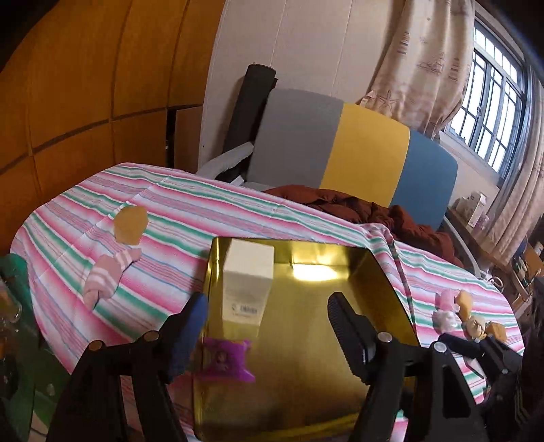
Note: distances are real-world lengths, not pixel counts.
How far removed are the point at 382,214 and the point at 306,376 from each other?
2.648ft

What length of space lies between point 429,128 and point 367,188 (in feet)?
1.904

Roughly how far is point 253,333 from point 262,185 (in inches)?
34.75

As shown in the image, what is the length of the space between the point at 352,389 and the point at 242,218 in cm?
37.3

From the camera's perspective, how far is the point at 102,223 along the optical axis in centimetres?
34.3

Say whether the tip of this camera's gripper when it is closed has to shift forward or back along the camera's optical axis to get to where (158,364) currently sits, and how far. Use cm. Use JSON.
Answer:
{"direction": "back", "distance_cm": 7.1}

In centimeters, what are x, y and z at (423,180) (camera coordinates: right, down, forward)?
(79.8, -29.7, 82.6)

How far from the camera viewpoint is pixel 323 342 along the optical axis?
0.822ft

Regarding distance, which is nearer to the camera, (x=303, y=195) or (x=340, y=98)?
(x=303, y=195)

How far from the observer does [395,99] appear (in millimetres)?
805

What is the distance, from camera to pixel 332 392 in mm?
194

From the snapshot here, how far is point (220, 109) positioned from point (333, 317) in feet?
4.730

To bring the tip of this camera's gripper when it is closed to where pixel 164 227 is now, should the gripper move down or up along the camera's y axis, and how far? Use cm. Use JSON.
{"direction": "up", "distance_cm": 5.6}

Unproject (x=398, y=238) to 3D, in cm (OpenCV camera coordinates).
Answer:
(52.2, 0.1, 71.4)

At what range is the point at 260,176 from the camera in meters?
1.042

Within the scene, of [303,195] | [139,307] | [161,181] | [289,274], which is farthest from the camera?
[303,195]

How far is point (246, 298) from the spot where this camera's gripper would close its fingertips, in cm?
10.2

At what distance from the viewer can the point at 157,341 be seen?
70 millimetres

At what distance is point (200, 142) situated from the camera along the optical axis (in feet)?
4.411

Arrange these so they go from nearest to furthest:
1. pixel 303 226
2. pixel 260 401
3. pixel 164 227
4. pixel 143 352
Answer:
pixel 143 352
pixel 260 401
pixel 164 227
pixel 303 226

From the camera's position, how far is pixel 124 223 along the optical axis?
31.4cm

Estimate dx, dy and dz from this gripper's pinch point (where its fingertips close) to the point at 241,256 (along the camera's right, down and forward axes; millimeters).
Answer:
(-27, -15, 87)

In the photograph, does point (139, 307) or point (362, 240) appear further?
point (362, 240)

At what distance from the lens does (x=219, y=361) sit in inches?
7.06

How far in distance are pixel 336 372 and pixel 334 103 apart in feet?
3.460

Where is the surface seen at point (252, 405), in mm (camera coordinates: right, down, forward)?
(-16, 181, 174)

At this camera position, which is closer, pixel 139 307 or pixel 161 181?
pixel 139 307
